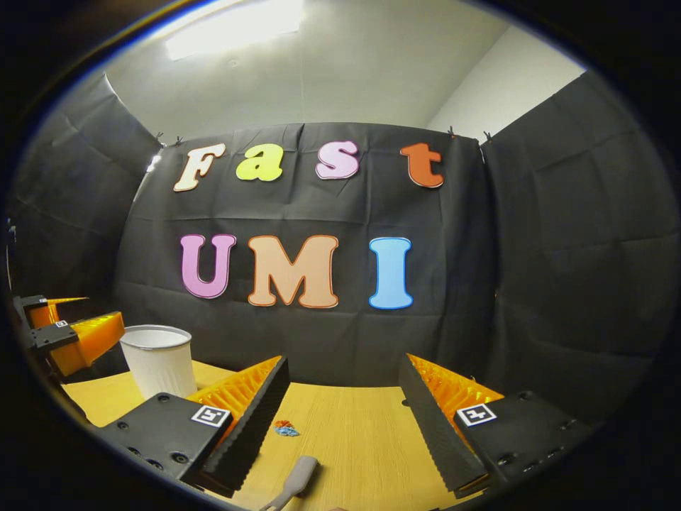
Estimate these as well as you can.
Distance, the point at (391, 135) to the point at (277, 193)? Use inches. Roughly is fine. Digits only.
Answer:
22
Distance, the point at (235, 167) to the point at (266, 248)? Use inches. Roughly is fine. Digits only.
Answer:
18
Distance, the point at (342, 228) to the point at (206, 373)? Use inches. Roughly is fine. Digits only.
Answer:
32
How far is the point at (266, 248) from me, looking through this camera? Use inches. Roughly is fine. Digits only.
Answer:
32
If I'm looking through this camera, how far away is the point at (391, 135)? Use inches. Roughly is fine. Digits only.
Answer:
35
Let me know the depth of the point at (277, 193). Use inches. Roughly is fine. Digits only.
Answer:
34
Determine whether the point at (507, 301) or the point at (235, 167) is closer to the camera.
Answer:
point at (507, 301)
